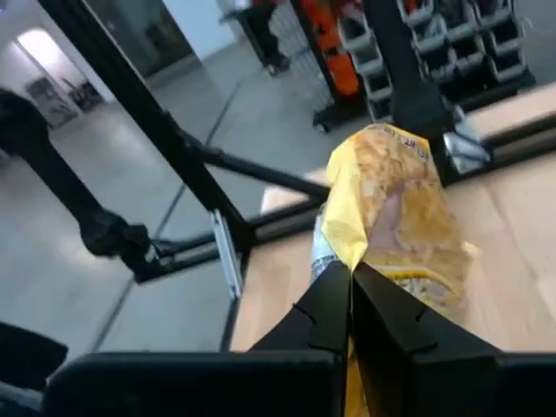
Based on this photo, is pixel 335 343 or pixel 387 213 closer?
pixel 335 343

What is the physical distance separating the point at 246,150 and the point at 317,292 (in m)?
3.17

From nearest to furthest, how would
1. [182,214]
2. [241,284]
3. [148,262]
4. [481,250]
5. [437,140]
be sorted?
[481,250] < [437,140] < [241,284] < [148,262] < [182,214]

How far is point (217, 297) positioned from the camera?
195.4cm

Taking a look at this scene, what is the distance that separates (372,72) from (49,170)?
182.0 cm

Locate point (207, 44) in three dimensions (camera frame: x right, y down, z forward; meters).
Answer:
(-0.997, -2.354, 5.461)

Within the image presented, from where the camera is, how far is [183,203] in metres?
2.85

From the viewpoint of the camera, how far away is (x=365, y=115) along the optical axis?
8.674 ft

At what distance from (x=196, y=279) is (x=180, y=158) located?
5.446 feet

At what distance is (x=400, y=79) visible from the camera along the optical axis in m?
0.51

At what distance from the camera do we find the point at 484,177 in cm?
55.6

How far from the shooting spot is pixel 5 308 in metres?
3.09

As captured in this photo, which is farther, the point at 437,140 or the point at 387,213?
the point at 437,140

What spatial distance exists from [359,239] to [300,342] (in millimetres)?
51

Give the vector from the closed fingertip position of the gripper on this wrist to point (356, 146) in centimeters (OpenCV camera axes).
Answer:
(0.7, -4.0, 1.8)

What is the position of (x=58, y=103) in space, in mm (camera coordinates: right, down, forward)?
(-2817, -1350, 5033)

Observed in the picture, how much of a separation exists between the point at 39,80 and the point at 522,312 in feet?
19.05

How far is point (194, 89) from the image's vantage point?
5332 mm

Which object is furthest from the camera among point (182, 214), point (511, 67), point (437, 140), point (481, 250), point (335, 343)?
point (182, 214)

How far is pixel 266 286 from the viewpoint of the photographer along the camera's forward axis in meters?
0.62

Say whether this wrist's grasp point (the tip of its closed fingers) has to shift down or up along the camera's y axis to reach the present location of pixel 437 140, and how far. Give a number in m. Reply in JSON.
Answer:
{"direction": "up", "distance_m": 0.123}

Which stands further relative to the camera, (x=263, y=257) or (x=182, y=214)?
(x=182, y=214)

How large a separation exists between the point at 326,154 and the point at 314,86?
53.7cm

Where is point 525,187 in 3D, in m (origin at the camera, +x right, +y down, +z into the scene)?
(0.354, -0.031, 0.504)

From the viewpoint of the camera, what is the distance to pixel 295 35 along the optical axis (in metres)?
2.42

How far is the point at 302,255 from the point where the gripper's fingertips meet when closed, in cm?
53.0

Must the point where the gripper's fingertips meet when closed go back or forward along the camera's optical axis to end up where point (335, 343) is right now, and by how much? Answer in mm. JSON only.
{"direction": "back", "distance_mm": 48}
